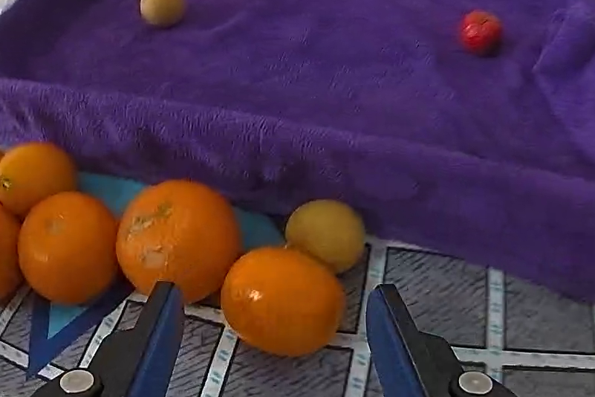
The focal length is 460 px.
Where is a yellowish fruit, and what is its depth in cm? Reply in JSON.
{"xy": [324, 227], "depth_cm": 14.1}
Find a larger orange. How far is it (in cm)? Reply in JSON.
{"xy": [283, 300], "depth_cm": 12.4}
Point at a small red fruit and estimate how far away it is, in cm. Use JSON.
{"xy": [480, 32], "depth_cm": 20.2}
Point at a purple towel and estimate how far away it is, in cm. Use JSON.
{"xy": [316, 68], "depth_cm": 21.2}
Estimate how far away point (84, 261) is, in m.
0.140
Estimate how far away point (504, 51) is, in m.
0.212
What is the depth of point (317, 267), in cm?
13.0
